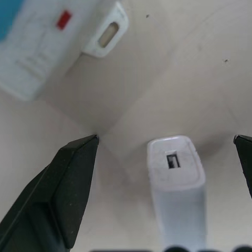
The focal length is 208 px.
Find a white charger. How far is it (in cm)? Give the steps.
Location: (176, 178)
Edges: (152, 198), (205, 190)
Size in pixels = √((205 - 152)² + (198 - 190)²) = 54 px
Actual size ≈ 2.1 cm
Distance = focal length × actual size / size in pixels = 208 × 2.1 / 54 = 8.1 cm
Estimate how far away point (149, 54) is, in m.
0.084
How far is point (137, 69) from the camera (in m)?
0.086
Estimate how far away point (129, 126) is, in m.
0.100
